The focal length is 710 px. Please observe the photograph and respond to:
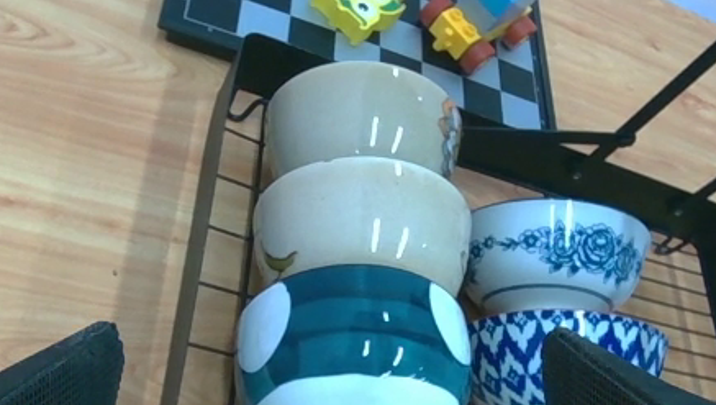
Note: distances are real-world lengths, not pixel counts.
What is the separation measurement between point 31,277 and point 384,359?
0.198 metres

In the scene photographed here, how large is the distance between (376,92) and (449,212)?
74mm

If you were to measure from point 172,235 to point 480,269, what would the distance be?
0.180 meters

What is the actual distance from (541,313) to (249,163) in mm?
208

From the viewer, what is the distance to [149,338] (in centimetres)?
37.2

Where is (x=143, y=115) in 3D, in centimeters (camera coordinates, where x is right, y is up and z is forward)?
(-13.5, 5.4, 44.3)

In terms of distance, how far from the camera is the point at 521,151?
48.9 centimetres

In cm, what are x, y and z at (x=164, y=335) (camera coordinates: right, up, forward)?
(-10.5, -7.2, 37.6)

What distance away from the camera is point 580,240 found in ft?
1.256

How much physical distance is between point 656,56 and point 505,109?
0.898 feet

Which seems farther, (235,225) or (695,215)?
(695,215)

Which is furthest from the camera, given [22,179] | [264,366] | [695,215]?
[695,215]

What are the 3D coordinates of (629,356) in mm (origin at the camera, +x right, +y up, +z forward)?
(136, -77, 353)

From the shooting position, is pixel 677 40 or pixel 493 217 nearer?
pixel 493 217

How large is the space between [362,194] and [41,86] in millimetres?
224

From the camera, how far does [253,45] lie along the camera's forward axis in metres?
0.419

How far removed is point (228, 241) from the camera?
423mm

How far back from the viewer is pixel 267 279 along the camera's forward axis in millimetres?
346

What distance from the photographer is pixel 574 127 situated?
630 millimetres

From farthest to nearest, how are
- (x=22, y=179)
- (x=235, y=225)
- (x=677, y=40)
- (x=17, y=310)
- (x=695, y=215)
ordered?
(x=677, y=40), (x=695, y=215), (x=235, y=225), (x=22, y=179), (x=17, y=310)

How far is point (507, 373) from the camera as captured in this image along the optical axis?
0.361 m

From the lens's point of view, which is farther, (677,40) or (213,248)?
(677,40)

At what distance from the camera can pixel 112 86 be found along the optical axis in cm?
44.5
